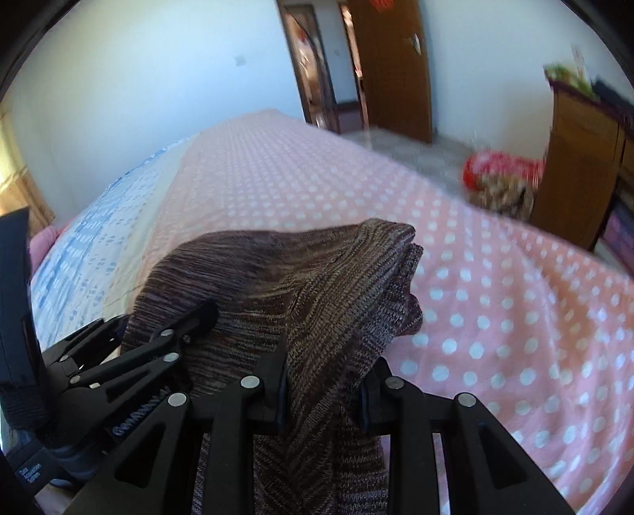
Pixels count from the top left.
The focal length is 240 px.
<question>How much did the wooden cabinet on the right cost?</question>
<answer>I can't tell its price from the photo.</answer>
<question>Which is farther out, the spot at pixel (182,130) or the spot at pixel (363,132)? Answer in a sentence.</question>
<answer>Looking at the spot at pixel (182,130) and the spot at pixel (363,132), the one further back is the spot at pixel (363,132).</answer>
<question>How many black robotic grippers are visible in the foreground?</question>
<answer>Two</answer>
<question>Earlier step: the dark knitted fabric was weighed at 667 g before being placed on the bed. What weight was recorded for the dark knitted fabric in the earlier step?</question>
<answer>667 g</answer>
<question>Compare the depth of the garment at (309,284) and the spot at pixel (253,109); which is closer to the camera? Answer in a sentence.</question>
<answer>When the garment at (309,284) and the spot at pixel (253,109) are compared by distance to the camera, the closer is the garment at (309,284).</answer>
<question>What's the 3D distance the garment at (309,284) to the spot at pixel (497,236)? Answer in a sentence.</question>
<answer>Measured point to point, the garment at (309,284) and the spot at pixel (497,236) are 0.20 meters apart.</answer>
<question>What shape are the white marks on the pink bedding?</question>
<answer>Round dots</answer>
